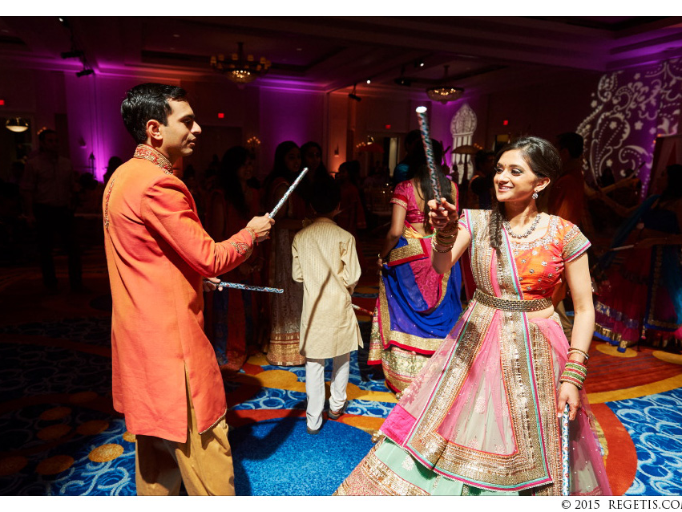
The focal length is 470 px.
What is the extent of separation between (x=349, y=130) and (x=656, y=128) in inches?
285

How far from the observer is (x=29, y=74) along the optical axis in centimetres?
1006

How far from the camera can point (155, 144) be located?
146 centimetres

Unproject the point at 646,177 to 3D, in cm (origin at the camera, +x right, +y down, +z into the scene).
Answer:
(573, -147, 899)

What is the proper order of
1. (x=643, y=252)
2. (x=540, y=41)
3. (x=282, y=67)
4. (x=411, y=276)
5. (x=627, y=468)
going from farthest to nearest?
(x=282, y=67) → (x=540, y=41) → (x=643, y=252) → (x=411, y=276) → (x=627, y=468)

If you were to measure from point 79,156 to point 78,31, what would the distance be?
13.4 ft

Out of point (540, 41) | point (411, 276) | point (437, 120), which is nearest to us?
point (411, 276)

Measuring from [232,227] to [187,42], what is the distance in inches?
310

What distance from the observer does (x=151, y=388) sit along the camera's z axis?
140 centimetres

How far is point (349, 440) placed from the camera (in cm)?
242

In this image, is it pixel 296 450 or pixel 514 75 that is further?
pixel 514 75

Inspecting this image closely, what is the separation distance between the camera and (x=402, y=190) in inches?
109

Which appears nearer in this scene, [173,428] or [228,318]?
[173,428]

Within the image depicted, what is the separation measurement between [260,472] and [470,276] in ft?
4.26

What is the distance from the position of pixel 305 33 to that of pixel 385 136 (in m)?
7.68

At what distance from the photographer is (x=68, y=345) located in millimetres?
3580

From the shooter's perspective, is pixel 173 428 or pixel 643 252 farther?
pixel 643 252

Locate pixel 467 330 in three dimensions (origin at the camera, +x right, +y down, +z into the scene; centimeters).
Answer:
(46, 27, 173)

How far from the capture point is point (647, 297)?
394 cm

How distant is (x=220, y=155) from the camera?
1249 cm

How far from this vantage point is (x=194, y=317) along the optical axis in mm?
1435

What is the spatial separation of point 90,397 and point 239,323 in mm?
998

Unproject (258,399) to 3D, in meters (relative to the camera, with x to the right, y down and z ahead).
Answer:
(-0.50, 0.87, 2.85)
